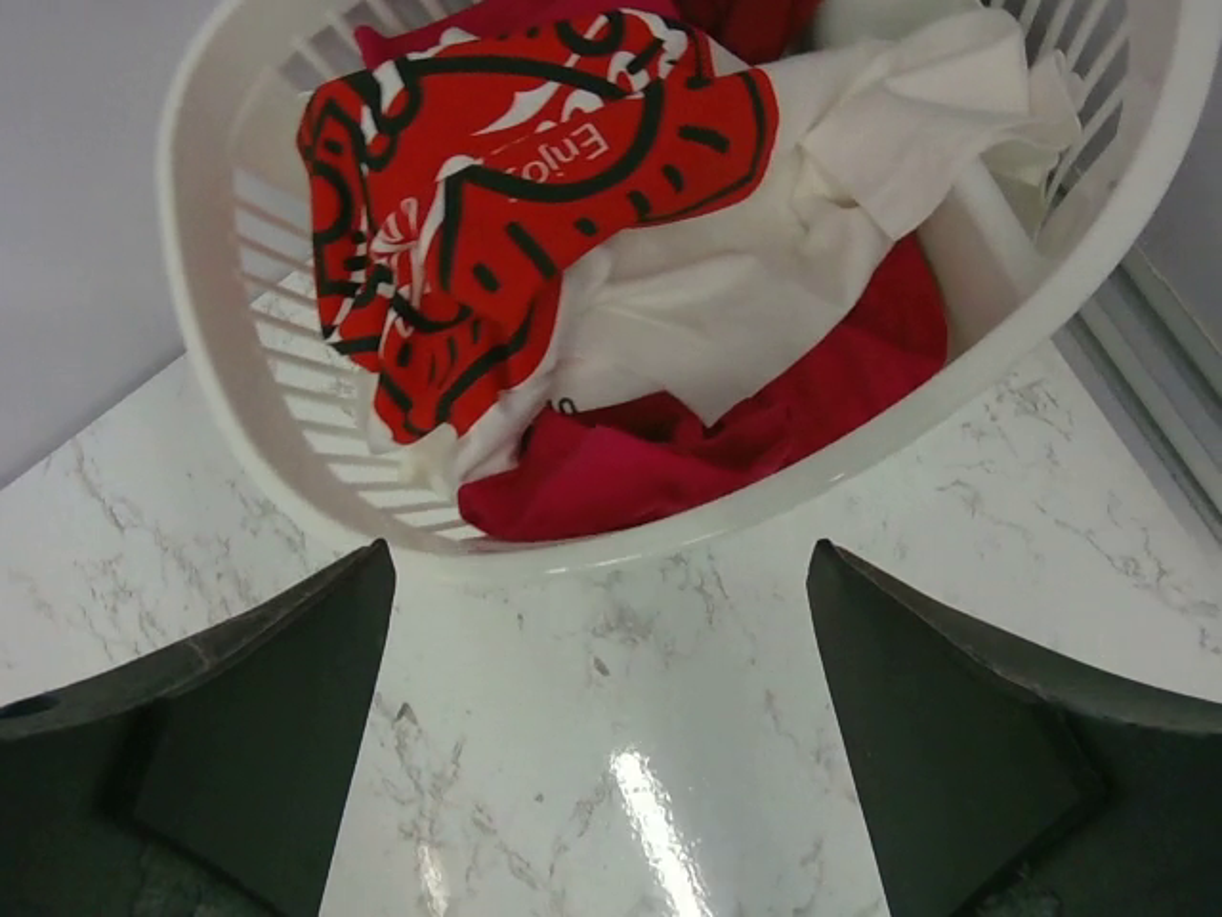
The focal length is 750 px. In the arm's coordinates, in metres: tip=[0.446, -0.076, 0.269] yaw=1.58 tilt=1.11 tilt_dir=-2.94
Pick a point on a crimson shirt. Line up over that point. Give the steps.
Crimson shirt: at (726, 449)
Going straight down, the gripper lands at: (783, 594)
Gap right in the picture ≈ -0.004 m
Gap up in the picture ≈ 0.053 m
Picture right, in the arm's axes = (cos(yaw), sin(yaw)) = (cos(1.58), sin(1.58)) = (-0.009, 1.000)
Picture up, in the arm's axes = (-sin(yaw), cos(yaw)) = (-1.000, -0.009)
Move = gap right * picture right + gap up * picture up = -0.004 * (-0.009, 1.000) + 0.053 * (-1.000, -0.009) = (-0.053, -0.004) m
Goal = tip + move = (0.446, -0.076) + (-0.053, -0.004) = (0.393, -0.080) m
Distance to move = sqrt((-0.053)^2 + (-0.004)^2) = 0.053 m
Already lined up (within 0.02 m)? 0.053 >= 0.02, so no
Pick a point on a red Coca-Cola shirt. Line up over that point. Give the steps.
Red Coca-Cola shirt: at (506, 172)
Going straight down, the gripper lands at: (783, 594)
Gap right in the picture ≈ -0.071 m
Gap up in the picture ≈ 0.156 m
Picture right, in the arm's axes = (cos(yaw), sin(yaw)) = (cos(1.58), sin(1.58)) = (-0.009, 1.000)
Picture up, in the arm's axes = (-sin(yaw), cos(yaw)) = (-1.000, -0.009)
Move = gap right * picture right + gap up * picture up = -0.071 * (-0.009, 1.000) + 0.156 * (-1.000, -0.009) = (-0.155, -0.072) m
Goal = tip + move = (0.446, -0.076) + (-0.155, -0.072) = (0.291, -0.148) m
Distance to move = sqrt((-0.155)^2 + (-0.072)^2) = 0.171 m
Already lined up (within 0.02 m)? 0.171 >= 0.02, so no
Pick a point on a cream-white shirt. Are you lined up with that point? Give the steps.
Cream-white shirt: at (764, 249)
Going straight down, the gripper lands at: (783, 594)
Gap right in the picture ≈ 0.011 m (measured parallel to the ground, though from here the point appears left of the landing spot)
Gap up in the picture ≈ 0.149 m
Picture right, in the arm's axes = (cos(yaw), sin(yaw)) = (cos(1.58), sin(1.58)) = (-0.009, 1.000)
Picture up, in the arm's axes = (-sin(yaw), cos(yaw)) = (-1.000, -0.009)
Move = gap right * picture right + gap up * picture up = 0.011 * (-0.009, 1.000) + 0.149 * (-1.000, -0.009) = (-0.149, 0.010) m
Goal = tip + move = (0.446, -0.076) + (-0.149, 0.010) = (0.297, -0.066) m
Distance to move = sqrt((-0.149)^2 + 0.010^2) = 0.149 m
Lined up (within 0.02 m)? 0.149 >= 0.02, so no
